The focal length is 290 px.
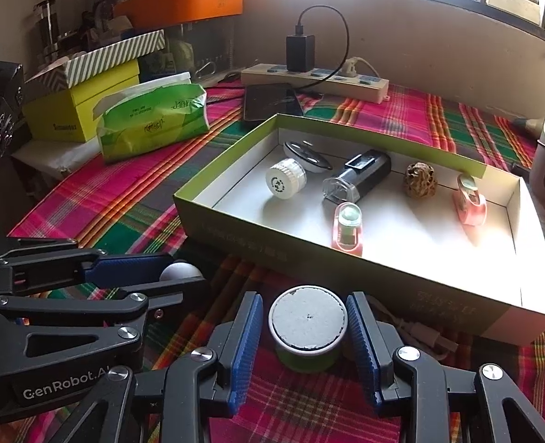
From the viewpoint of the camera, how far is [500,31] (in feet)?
1.022

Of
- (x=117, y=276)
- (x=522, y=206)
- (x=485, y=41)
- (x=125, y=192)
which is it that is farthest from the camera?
(x=485, y=41)

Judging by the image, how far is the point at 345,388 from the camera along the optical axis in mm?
117

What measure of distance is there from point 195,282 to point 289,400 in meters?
0.075

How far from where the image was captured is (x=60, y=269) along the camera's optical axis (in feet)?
0.396

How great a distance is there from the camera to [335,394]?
115 mm

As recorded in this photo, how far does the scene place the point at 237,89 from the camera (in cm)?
45.6

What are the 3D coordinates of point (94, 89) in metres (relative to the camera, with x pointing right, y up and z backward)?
(-0.277, 0.201, -0.341)

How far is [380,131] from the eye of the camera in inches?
12.18

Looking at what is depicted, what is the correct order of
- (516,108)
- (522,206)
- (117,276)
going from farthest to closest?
(516,108) > (522,206) > (117,276)

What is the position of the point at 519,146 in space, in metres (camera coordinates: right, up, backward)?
(0.375, 0.121, -0.306)

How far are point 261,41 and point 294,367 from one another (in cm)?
64.8

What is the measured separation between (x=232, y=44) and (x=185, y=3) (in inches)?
7.64

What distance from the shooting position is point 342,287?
148 millimetres

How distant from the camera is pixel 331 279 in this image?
0.484 ft

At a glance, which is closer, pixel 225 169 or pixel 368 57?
pixel 225 169

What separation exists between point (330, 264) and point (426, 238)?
0.091 meters

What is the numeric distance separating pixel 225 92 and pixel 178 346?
421mm

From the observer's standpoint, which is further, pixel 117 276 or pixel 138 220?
pixel 138 220

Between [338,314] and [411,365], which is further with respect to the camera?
[338,314]

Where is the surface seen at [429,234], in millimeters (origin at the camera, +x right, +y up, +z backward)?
(112, -9, -184)

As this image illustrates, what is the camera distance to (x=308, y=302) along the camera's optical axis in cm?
11.8

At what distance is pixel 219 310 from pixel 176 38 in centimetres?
52.7
